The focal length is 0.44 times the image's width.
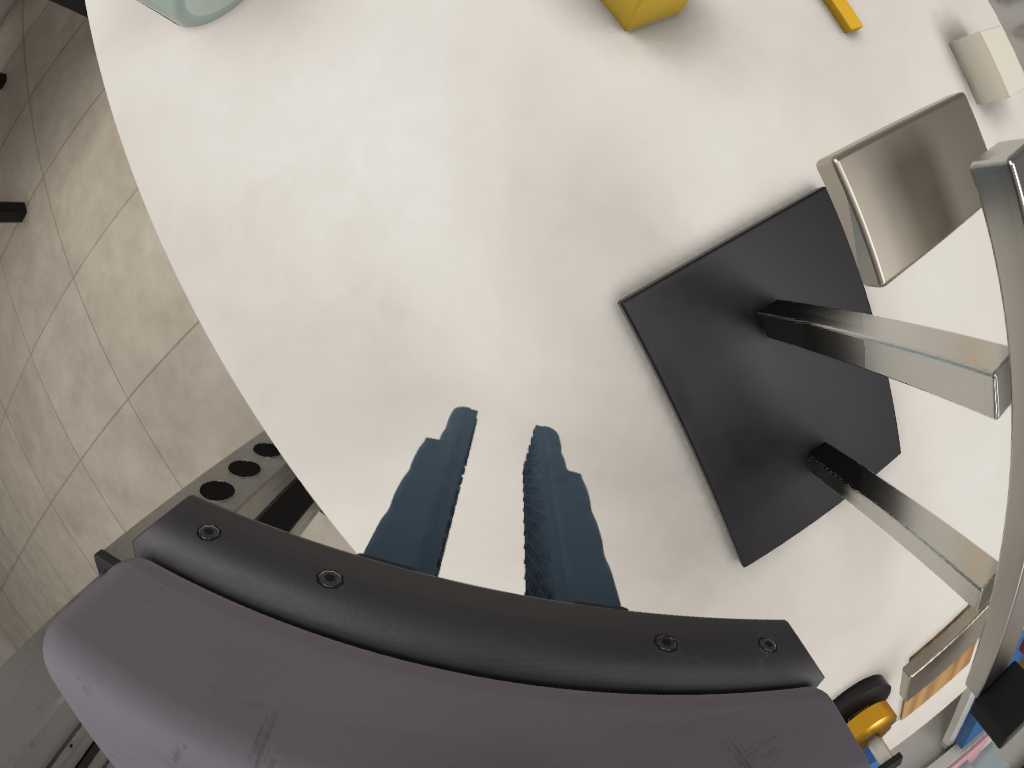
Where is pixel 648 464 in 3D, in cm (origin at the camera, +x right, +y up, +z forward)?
(9.5, -5.6, 30.1)

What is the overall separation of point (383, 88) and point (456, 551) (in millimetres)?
330

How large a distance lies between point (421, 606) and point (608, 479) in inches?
10.01

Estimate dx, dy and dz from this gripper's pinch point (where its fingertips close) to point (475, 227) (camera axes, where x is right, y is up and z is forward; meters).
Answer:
(-0.017, 0.122, 0.057)

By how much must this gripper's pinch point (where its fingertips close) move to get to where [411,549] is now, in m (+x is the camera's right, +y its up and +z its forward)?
(-0.017, -0.011, -0.113)

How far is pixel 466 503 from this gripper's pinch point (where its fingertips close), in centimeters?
12.1

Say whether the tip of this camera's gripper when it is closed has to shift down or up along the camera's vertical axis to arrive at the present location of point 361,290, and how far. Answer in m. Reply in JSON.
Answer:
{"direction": "up", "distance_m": 0.086}

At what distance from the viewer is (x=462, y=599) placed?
0.227 feet

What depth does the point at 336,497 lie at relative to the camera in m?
0.31

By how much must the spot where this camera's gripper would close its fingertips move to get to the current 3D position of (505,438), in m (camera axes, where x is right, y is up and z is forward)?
(0.001, -0.010, 0.090)

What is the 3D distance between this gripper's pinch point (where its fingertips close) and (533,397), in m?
0.09

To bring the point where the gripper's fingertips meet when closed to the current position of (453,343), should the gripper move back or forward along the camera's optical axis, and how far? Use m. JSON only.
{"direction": "forward", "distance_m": 0.075}

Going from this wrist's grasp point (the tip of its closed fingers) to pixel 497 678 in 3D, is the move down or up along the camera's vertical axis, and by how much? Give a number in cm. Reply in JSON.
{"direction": "down", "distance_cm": 1.7}

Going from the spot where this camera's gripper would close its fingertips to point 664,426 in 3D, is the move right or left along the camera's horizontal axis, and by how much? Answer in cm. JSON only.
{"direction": "right", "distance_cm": 10.9}

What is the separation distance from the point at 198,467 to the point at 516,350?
133.2 centimetres

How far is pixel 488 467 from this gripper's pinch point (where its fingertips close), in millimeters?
101

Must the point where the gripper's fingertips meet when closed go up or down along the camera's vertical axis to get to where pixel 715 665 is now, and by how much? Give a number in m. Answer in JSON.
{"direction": "down", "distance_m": 0.023}

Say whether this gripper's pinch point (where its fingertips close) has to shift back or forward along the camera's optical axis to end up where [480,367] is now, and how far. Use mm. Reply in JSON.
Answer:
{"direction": "forward", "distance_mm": 79}

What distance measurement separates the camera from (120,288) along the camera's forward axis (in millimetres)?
1008

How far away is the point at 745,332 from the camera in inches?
10.45
